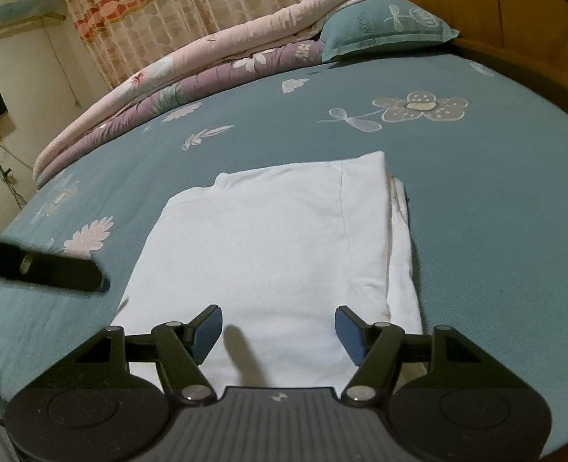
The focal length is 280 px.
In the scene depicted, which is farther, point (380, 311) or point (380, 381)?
point (380, 311)

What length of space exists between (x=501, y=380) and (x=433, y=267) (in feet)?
0.428

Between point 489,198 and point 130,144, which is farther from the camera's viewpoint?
point 130,144

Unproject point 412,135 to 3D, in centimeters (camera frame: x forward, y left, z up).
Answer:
(28.1, -14.7, 11.1)

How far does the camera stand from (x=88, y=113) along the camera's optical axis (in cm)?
90.2

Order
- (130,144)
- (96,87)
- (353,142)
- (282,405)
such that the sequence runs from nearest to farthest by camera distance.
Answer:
(282,405) → (353,142) → (130,144) → (96,87)

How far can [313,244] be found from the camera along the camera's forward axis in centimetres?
19.2

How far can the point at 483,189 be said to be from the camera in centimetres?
19.0

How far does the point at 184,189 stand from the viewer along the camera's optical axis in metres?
0.334

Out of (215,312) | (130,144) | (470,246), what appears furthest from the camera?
(130,144)

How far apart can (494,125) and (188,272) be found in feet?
1.268

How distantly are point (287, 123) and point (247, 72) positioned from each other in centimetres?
53.4

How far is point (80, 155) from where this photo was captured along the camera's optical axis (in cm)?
95.9

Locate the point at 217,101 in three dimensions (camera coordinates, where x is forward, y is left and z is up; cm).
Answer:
(69.7, 18.3, 36.1)

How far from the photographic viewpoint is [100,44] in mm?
1777

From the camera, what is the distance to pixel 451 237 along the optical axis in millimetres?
174

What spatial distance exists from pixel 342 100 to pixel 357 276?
0.366 m

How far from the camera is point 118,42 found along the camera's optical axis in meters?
1.815

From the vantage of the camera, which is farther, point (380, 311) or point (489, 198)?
point (489, 198)

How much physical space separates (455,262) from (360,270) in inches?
2.72

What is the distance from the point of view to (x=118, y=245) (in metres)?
0.285

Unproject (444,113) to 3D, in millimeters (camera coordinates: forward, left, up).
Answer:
(309, -219, 164)

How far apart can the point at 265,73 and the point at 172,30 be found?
1.886 meters
